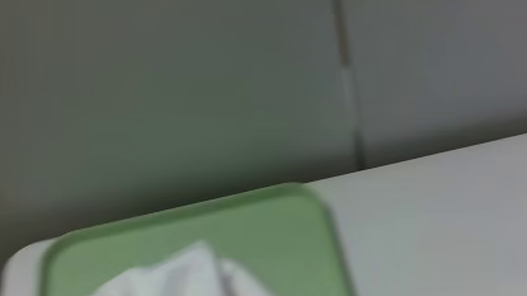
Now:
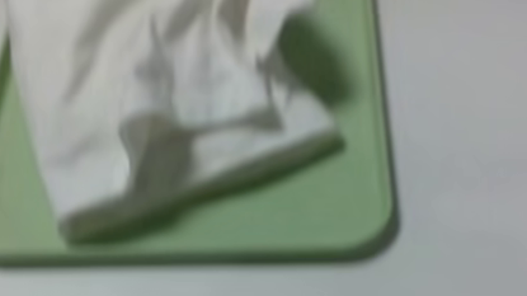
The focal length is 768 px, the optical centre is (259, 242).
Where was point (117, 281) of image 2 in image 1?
out of view
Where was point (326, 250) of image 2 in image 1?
out of view
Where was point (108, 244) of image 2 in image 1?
out of view
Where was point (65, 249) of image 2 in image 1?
out of view
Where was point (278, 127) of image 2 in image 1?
out of view
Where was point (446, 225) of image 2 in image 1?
out of view
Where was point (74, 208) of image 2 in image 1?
out of view
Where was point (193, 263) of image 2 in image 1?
out of view
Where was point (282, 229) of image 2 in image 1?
out of view
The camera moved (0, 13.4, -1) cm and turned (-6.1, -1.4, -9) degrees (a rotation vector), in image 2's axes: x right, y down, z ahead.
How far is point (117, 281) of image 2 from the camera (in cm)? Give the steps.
Match in image 1: out of view, so can't triangulate
Depth by eye ≈ 38.0 cm
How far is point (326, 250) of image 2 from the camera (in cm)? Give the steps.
Match in image 1: out of view, so can't triangulate
Depth by eye ≈ 37.4 cm
